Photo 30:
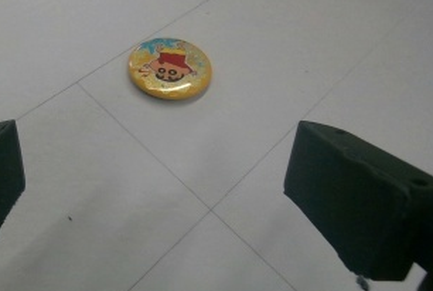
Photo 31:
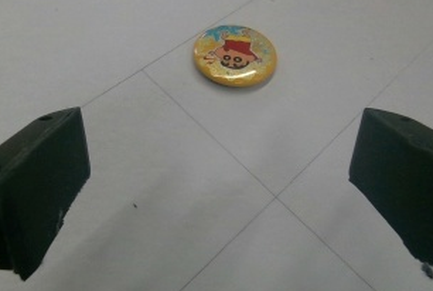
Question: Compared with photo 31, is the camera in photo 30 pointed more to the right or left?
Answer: right

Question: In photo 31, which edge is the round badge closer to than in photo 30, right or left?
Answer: right

